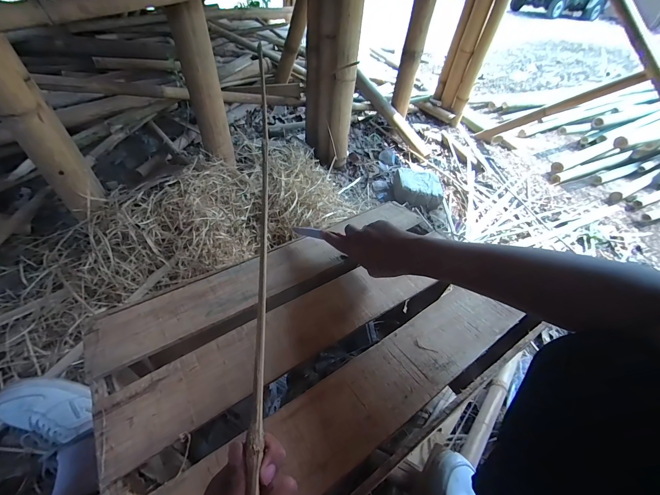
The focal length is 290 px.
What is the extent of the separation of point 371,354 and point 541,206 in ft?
4.810

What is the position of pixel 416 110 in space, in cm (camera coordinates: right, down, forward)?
(58.2, -92.8, 193.6)

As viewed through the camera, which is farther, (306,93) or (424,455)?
(306,93)

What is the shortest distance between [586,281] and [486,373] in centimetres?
16.6

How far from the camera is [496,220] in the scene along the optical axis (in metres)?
1.270

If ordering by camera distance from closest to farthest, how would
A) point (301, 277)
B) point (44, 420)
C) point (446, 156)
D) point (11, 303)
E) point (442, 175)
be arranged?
point (301, 277), point (44, 420), point (11, 303), point (442, 175), point (446, 156)

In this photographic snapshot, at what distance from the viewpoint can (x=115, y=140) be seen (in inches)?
45.29

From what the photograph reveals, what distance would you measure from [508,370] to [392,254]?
586 mm

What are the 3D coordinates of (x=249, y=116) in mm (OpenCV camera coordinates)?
(-446, -730, 1592)

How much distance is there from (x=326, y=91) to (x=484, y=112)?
5.328 ft

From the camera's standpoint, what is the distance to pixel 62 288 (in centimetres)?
79.6

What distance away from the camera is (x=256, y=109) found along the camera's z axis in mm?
1653

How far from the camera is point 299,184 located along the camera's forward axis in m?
1.082

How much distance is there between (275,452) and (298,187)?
0.932 m

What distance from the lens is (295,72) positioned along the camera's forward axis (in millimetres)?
1694

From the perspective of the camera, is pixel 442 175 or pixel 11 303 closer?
pixel 11 303

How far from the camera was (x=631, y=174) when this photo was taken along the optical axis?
62.89 inches

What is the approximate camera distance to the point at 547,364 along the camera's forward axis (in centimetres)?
29.2

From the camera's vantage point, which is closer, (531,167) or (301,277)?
(301,277)

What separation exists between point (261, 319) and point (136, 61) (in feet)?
5.212

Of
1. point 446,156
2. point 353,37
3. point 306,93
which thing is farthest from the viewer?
point 446,156

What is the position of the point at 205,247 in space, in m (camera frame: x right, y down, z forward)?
(-0.355, -0.001, 0.813)

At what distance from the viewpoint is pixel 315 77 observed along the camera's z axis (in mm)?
1226
